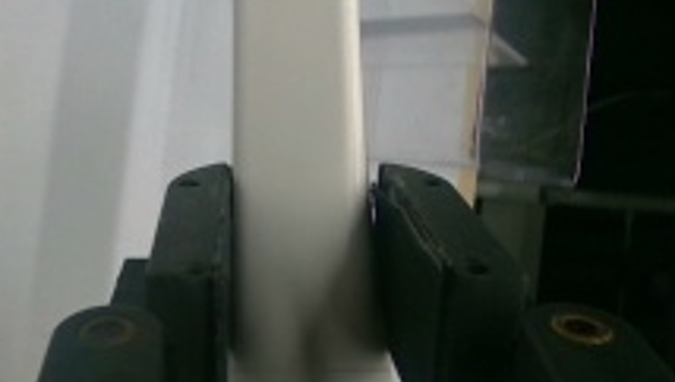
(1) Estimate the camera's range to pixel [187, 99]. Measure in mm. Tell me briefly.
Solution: Around 215 mm.
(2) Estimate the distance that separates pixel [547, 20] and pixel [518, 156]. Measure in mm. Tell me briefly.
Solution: That's roughly 49 mm.
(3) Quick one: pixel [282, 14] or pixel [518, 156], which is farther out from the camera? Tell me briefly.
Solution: Pixel [518, 156] is more distant.
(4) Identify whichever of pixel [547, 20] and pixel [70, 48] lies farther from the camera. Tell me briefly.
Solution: That's pixel [547, 20].
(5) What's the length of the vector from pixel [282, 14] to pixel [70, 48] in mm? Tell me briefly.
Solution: 107 mm or so.
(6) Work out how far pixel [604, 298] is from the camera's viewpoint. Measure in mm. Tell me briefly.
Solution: Close to 1583 mm.
